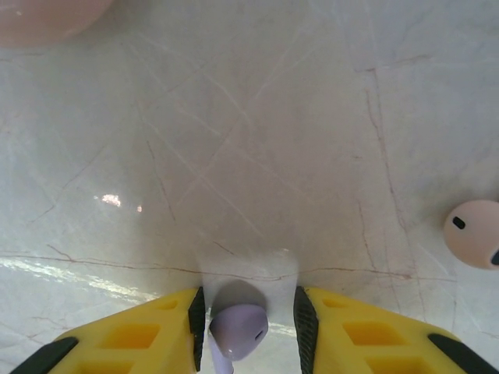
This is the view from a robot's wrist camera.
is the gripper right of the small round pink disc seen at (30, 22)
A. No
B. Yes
B
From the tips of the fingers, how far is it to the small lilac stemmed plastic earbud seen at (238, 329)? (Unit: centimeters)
0.9 centimeters
